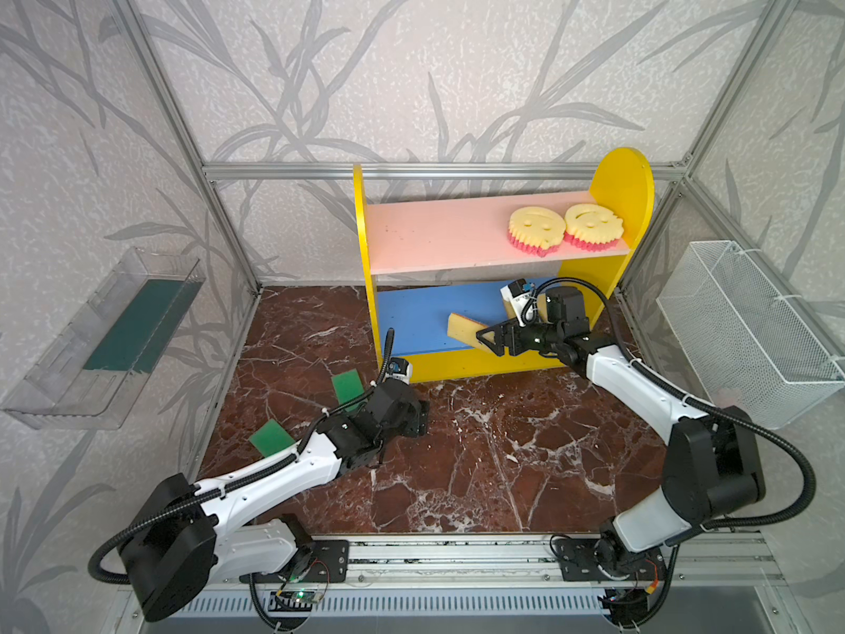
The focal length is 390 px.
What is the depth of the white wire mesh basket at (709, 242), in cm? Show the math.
Physical span ≈ 9.7 cm
Edge pixels: (686, 244), (732, 240)
Span in pixels = √((732 - 686)² + (244 - 240)²) = 46 px
Distance = focal length · physical span / span in pixels = 390 · 9.7 / 46 = 82.2 cm
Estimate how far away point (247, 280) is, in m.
1.230
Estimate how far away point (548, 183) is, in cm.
102.4
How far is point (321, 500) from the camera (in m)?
0.828
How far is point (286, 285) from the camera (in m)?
1.248
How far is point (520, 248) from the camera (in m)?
0.722
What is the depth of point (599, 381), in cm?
62.1
